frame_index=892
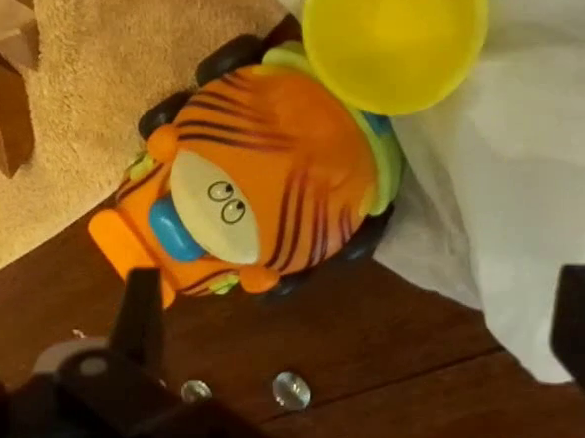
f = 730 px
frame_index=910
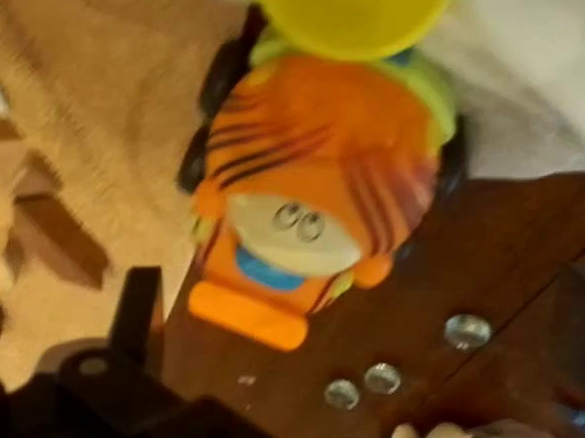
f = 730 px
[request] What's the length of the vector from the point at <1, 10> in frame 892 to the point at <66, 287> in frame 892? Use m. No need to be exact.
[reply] 0.18
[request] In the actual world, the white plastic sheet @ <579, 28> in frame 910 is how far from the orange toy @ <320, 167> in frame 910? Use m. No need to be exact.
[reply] 0.08
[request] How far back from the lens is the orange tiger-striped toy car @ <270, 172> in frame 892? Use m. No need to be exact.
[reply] 0.25
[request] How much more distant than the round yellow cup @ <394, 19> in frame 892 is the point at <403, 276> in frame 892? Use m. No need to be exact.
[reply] 0.06
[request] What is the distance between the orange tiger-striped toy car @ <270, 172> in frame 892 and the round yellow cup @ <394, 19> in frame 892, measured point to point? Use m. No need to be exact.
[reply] 0.06
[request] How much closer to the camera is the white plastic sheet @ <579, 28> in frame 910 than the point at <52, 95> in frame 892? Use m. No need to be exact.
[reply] 0.14
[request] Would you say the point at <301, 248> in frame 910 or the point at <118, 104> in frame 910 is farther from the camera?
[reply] point at <118, 104> in frame 910
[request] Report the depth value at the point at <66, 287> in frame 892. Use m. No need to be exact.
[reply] 0.43
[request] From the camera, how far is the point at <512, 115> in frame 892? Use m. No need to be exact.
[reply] 0.24
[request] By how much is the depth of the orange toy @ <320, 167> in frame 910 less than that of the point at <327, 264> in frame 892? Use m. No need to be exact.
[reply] 0.07
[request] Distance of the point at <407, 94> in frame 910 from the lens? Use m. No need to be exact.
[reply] 0.24
